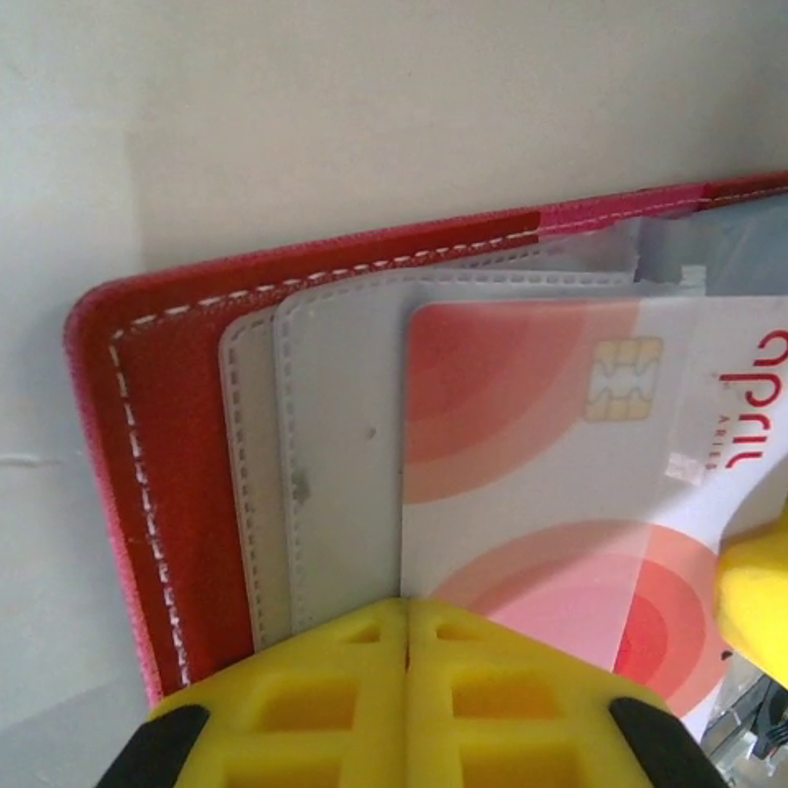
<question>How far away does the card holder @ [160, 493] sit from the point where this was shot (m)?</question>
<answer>0.062 m.</answer>
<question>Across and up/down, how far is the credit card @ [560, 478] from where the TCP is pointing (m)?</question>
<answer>Go 0.021 m right and 0.022 m up.</answer>
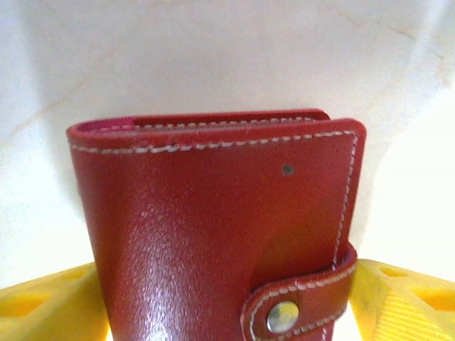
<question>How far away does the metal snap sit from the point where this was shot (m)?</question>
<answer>0.074 m.</answer>
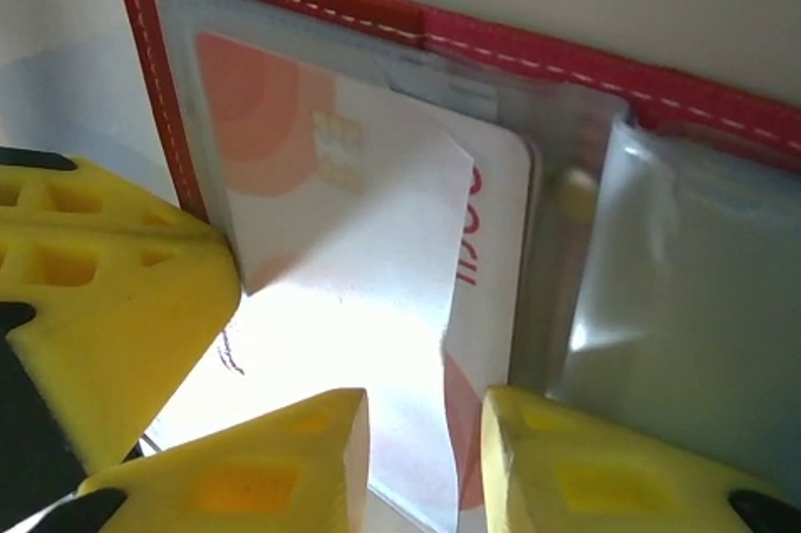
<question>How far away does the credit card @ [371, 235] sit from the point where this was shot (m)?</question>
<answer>0.093 m.</answer>
